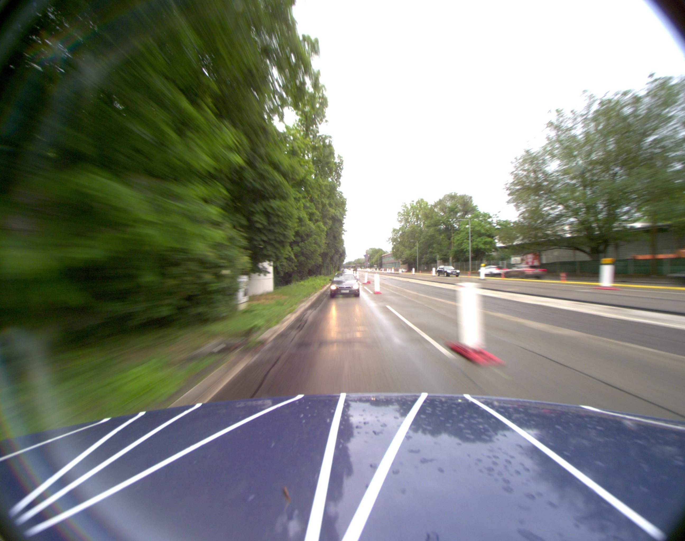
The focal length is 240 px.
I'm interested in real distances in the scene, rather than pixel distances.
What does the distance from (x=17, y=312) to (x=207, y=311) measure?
303 centimetres

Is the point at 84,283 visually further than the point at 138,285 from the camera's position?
No

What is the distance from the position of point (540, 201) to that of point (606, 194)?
884 cm

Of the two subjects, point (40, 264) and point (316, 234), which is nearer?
point (40, 264)

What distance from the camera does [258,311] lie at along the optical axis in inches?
355

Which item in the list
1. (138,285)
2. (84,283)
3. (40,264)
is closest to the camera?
(40,264)

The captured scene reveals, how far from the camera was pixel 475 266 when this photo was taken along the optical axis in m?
49.7

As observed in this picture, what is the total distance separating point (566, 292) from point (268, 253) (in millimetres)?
15916

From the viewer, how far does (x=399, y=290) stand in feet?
63.8

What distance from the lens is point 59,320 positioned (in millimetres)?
6002

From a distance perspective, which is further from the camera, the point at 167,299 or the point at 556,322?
the point at 556,322

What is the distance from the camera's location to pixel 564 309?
936cm

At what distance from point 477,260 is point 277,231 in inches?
1991

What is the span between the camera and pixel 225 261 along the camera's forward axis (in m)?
6.63

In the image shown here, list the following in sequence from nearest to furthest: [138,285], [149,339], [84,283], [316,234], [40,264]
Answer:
1. [40,264]
2. [84,283]
3. [138,285]
4. [149,339]
5. [316,234]

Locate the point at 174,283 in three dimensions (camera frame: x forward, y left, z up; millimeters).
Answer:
(5413, 3822, -238)

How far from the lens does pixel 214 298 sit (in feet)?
20.5

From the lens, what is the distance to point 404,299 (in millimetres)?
13966

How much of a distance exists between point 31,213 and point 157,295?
3097 millimetres

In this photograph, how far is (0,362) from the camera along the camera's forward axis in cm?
402

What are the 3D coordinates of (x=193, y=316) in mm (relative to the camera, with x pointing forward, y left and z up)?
(6809, 4259, -1237)

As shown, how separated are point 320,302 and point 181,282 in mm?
8036

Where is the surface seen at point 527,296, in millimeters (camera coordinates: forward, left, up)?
(12407, -9475, -1219)
